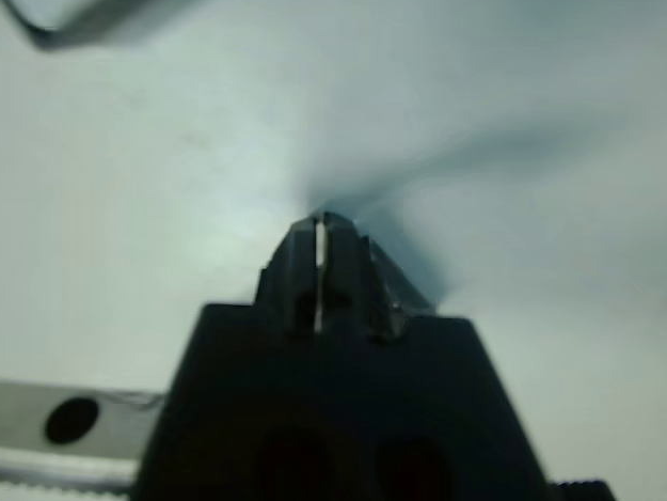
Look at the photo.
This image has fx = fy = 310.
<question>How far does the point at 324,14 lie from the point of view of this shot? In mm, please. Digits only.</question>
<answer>81</answer>
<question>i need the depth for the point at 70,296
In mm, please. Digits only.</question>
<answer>139</answer>
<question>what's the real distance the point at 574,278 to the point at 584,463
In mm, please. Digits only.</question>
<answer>201</answer>
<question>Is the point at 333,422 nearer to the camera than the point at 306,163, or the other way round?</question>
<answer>point at 333,422</answer>
